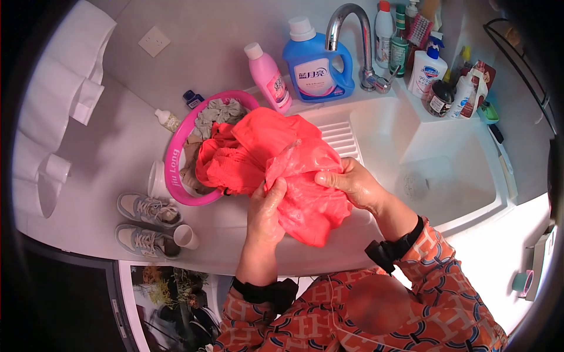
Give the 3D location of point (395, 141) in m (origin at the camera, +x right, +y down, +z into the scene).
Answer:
(0.366, -0.130, 0.516)

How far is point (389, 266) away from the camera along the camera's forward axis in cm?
25.9

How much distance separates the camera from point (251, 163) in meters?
0.345

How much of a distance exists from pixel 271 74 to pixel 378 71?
1.193 feet

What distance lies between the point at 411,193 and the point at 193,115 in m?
0.795

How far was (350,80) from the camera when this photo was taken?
0.432m

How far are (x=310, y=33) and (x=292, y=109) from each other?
248mm

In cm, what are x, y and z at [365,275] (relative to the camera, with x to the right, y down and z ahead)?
(15.1, 18.1, 28.4)

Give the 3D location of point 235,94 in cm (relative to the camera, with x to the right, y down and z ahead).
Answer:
(-14.8, -25.1, 47.2)

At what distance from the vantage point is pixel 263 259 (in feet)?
0.888

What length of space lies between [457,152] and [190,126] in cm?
94.7

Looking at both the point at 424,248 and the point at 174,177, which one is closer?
the point at 424,248

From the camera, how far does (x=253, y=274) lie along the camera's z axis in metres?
0.261

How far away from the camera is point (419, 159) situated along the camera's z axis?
49.5cm

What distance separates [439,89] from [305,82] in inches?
13.91

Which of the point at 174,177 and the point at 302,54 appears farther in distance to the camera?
the point at 174,177

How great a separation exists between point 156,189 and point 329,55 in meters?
0.610

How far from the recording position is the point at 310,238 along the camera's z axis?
31.9cm

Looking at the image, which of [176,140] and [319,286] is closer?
[319,286]

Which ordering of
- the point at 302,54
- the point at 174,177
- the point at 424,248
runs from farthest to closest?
the point at 174,177 → the point at 302,54 → the point at 424,248

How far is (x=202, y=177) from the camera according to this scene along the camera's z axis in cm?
42.4

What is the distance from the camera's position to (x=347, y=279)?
0.296 metres

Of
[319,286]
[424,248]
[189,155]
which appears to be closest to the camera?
[424,248]
